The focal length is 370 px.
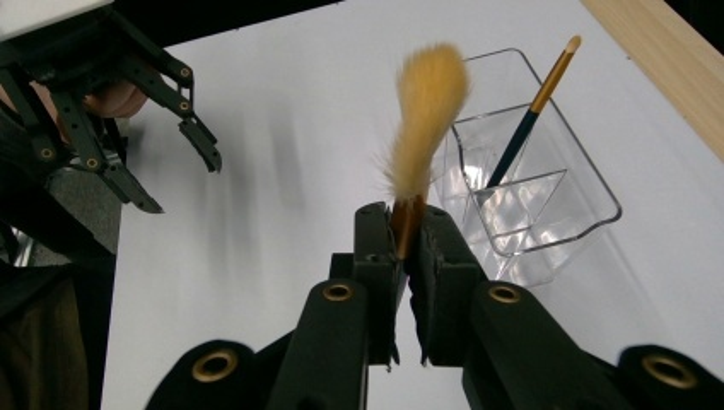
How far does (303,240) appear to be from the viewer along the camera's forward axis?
1.016 ft

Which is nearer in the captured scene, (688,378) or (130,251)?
(688,378)

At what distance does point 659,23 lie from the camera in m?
0.406

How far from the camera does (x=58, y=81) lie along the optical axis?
219 mm

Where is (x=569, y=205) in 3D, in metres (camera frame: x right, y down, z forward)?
(0.126, 0.000, 0.224)

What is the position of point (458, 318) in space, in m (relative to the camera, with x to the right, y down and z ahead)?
(0.020, 0.023, 0.075)

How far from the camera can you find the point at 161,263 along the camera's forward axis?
31.7 centimetres

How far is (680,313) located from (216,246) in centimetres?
34.8

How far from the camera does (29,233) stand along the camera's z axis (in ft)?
1.696

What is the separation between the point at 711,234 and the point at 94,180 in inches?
59.39

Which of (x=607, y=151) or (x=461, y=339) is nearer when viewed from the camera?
(x=461, y=339)

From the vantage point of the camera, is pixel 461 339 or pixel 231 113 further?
pixel 231 113

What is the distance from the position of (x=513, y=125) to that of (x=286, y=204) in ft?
0.635

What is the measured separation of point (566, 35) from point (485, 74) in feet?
0.664

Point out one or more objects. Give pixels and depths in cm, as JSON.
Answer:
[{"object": "organizer", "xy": [583, 200], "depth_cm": 20.7}, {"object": "brush", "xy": [422, 120], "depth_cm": 8.1}]

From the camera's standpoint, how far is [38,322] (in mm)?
391

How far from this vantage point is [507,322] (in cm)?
6.2

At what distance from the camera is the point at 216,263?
1.019 ft
